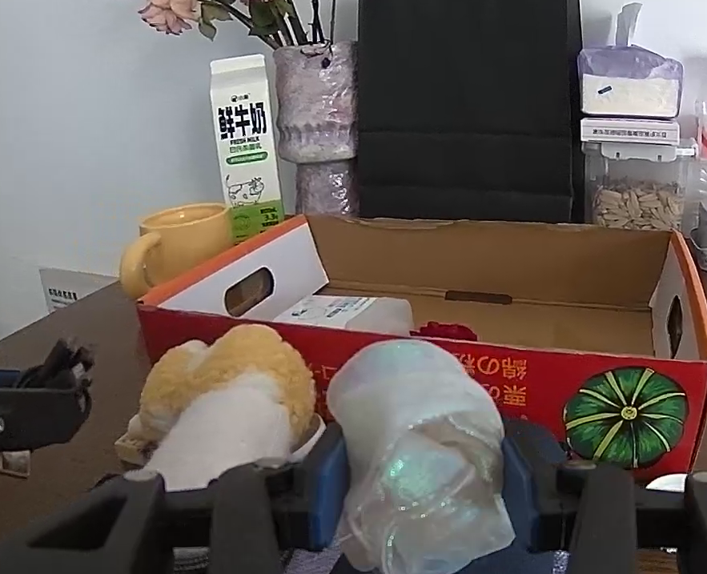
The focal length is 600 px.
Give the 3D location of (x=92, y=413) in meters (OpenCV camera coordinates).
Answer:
(-0.183, 0.086, 0.380)

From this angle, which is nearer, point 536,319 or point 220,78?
point 536,319

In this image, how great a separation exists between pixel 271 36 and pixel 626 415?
0.644 meters

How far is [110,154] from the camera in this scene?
1.087 meters

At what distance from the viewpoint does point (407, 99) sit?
658 millimetres

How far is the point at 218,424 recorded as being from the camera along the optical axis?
0.784ft

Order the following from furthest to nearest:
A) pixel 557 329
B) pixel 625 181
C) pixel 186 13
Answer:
pixel 186 13
pixel 625 181
pixel 557 329

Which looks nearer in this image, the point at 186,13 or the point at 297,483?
the point at 297,483

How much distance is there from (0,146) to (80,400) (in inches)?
55.77

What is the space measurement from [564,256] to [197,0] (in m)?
0.544

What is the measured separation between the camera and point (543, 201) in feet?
2.002

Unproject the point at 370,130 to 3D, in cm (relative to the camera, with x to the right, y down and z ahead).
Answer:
(1.8, -18.6, 69.4)

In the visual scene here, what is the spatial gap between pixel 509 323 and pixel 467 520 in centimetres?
35.5

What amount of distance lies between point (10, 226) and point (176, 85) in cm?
74.3

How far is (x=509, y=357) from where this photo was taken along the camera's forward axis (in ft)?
0.869

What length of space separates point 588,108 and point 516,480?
51.7 cm

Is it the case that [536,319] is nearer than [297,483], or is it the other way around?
[297,483]

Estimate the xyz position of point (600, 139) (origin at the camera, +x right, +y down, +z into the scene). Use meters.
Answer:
(0.234, -0.143, 0.523)

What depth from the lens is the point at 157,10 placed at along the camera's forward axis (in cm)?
63.1

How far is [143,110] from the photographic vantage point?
100.8 cm

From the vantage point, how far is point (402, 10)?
0.631 metres

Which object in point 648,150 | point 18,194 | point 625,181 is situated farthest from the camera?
point 18,194

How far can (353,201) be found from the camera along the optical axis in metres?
0.759
